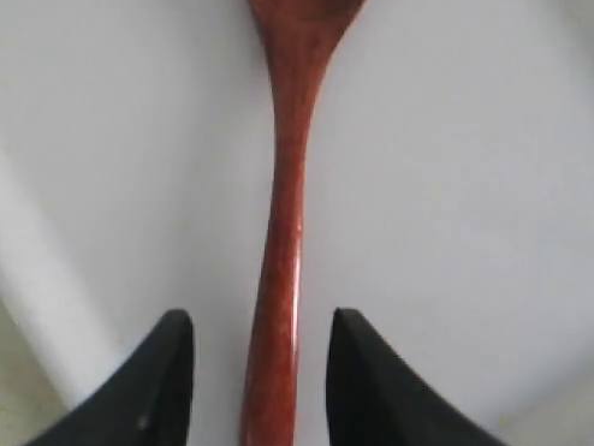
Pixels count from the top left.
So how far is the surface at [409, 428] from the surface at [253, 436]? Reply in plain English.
Around 9.4 centimeters.
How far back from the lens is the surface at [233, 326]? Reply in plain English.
Roughly 17.0 centimeters from the viewpoint.
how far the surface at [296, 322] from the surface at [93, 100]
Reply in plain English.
That's roughly 8.4 centimeters.
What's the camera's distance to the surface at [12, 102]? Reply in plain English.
Around 16.3 centimeters.
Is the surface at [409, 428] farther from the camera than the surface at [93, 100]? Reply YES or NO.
NO.
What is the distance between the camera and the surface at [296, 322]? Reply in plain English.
Somewhere near 16.1 centimeters.
